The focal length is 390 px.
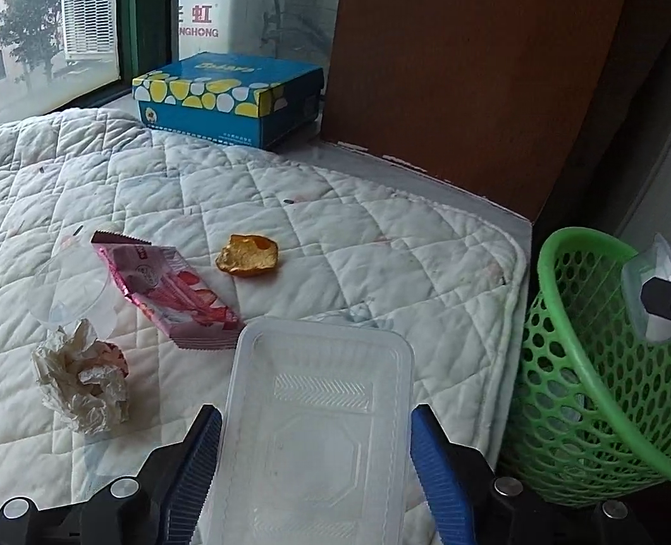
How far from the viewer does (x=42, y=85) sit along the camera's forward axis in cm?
48.8

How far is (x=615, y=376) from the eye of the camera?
386mm

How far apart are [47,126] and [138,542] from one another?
0.598 m

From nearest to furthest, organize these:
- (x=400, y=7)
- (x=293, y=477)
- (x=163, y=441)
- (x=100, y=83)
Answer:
(x=293, y=477), (x=163, y=441), (x=400, y=7), (x=100, y=83)

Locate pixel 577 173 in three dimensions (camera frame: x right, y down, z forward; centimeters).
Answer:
(48.6, -21.0, 65.7)

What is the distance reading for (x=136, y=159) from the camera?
0.416 meters

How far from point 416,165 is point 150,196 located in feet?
1.033

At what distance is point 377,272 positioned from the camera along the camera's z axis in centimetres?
32.2

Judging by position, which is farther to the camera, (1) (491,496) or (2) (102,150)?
(2) (102,150)

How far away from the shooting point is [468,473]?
0.076 metres

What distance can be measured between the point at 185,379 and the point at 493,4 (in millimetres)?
445

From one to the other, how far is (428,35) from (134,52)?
57.6 centimetres

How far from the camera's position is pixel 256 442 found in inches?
4.16

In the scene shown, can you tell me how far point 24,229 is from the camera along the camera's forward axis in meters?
0.314

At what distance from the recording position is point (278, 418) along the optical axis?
10.9cm

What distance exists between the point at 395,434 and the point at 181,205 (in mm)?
326

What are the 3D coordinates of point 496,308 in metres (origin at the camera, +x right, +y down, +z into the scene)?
(0.136, 0.027, 0.308)

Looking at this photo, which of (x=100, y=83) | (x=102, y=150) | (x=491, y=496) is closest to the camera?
(x=491, y=496)

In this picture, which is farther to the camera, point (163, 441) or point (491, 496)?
point (163, 441)

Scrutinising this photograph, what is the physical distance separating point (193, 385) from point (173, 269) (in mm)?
88

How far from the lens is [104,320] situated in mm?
252

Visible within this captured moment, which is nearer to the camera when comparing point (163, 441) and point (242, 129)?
point (163, 441)

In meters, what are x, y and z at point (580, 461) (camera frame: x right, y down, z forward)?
(0.196, 0.140, 0.234)
